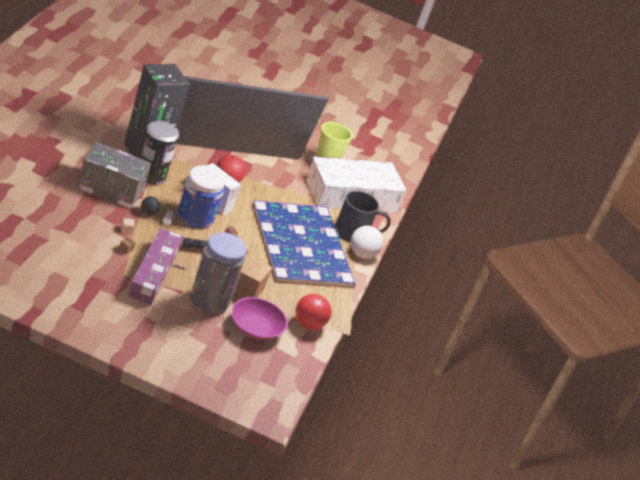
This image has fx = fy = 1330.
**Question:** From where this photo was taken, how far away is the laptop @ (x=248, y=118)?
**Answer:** 2.86 m

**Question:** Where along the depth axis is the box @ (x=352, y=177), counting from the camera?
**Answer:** 2.88 m

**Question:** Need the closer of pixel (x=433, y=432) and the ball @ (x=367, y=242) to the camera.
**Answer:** the ball @ (x=367, y=242)

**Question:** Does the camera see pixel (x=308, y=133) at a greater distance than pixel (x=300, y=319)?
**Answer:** yes

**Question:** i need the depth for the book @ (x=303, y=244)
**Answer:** 2.73 m

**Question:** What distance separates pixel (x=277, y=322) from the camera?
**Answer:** 2.51 m

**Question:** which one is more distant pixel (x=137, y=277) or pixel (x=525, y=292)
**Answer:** pixel (x=525, y=292)

